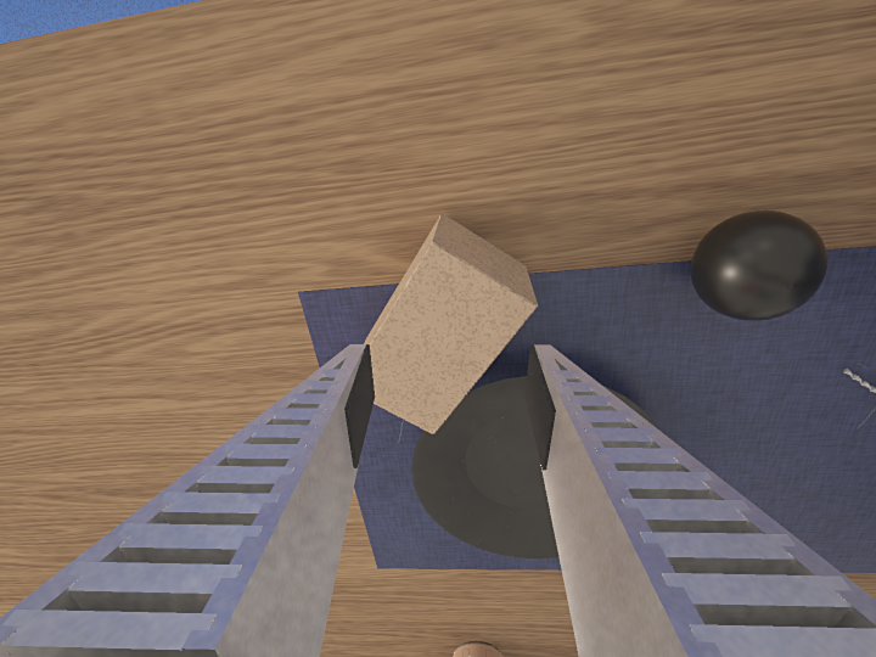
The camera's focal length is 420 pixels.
The three-part move needed to put the fingertips on the plate located at (489, 473) is 3.3 centimetres to the right, 18.9 centimetres down and 13.7 centimetres forward.
Right now, the box located at (447, 324) is 9.4 centimetres from the gripper tips.
To grasp the ball located at (758, 265), the jaws have to slide right.
